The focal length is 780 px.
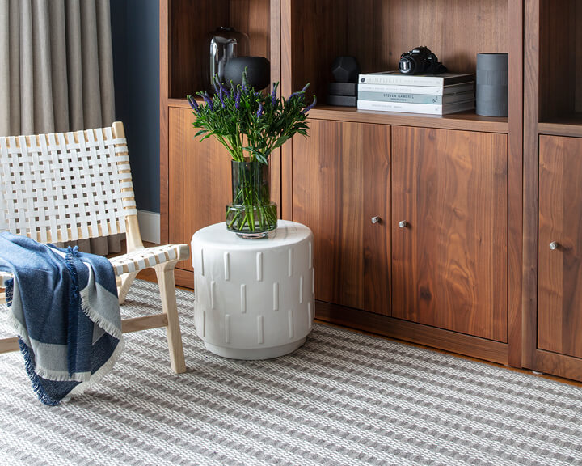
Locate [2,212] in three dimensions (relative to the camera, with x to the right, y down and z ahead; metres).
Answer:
(-0.88, -0.06, 2.40)

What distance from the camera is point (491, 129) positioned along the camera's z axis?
221 centimetres

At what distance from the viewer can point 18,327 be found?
197 cm

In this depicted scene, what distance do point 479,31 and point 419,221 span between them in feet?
2.19

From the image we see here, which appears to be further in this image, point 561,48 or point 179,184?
point 179,184

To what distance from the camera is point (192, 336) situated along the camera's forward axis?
2572mm

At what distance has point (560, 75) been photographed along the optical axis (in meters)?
2.26

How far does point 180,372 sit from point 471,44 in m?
1.40

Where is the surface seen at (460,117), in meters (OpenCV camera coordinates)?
(0.50, -0.34, 2.31)

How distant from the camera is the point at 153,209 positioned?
365cm

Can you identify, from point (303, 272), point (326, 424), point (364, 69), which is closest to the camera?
point (326, 424)

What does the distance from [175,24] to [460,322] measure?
1.50 meters

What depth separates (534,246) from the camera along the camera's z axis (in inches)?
85.9

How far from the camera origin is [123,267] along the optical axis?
2.11m

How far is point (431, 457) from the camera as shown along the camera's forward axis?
6.01 ft

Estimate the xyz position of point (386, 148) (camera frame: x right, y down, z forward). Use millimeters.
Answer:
(296, -261, 2424)

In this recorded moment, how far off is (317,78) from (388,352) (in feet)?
3.16

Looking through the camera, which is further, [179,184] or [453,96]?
[179,184]

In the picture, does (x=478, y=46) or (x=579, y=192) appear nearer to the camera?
(x=579, y=192)

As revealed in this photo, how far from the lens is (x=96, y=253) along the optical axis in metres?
3.45

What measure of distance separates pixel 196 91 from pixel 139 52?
25.5 inches

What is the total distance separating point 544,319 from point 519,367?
18 cm

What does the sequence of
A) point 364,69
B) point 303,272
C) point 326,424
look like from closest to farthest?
point 326,424 < point 303,272 < point 364,69
